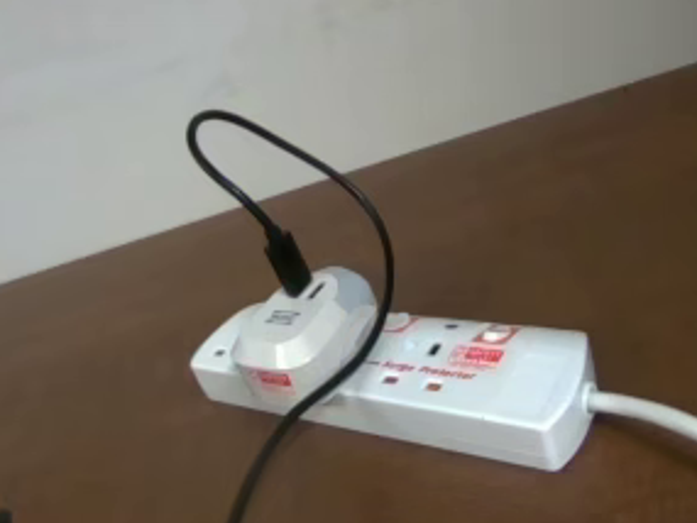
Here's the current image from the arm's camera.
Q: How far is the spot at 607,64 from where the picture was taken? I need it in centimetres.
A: Around 59.3 centimetres.
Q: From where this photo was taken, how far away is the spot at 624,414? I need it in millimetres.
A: It's about 308 millimetres away.
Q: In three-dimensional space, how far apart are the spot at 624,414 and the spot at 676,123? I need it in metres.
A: Roughly 0.282 metres.
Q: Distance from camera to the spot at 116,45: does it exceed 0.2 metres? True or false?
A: true
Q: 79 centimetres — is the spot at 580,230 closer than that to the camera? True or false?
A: true
